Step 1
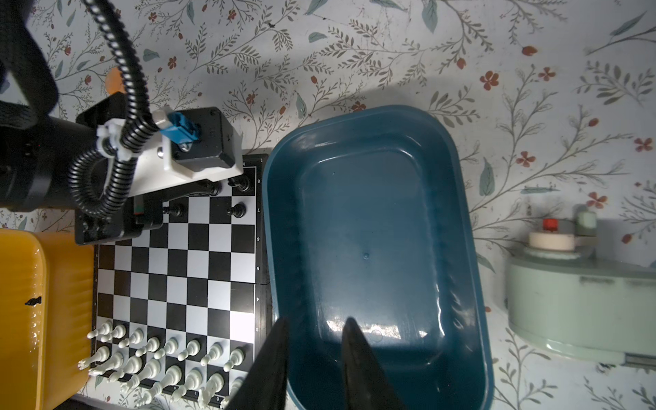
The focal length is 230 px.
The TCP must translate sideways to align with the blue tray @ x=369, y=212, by 5.9 cm right.
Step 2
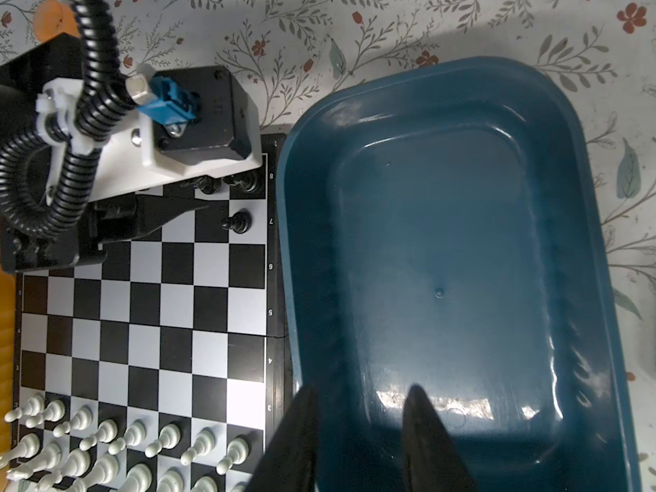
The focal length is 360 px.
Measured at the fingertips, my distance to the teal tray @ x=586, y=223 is 13.7 cm.
